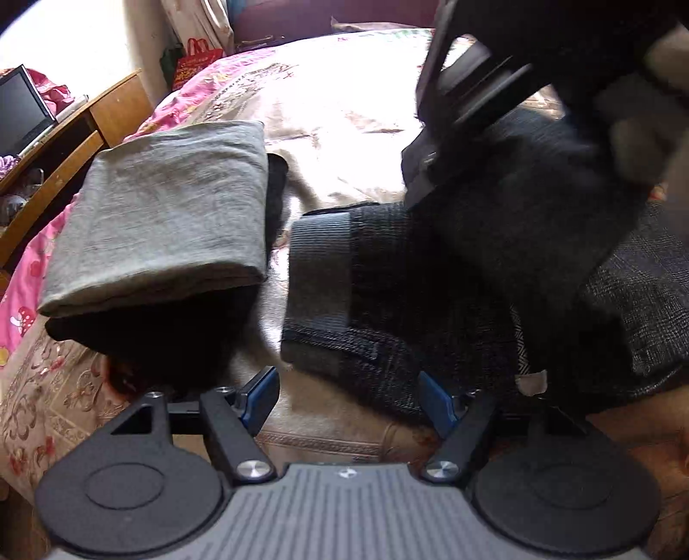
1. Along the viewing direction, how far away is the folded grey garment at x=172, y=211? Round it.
22 centimeters
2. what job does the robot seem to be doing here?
folding clothes
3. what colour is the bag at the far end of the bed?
red
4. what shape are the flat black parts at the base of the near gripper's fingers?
round, like discs
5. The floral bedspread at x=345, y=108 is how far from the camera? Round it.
39 centimeters
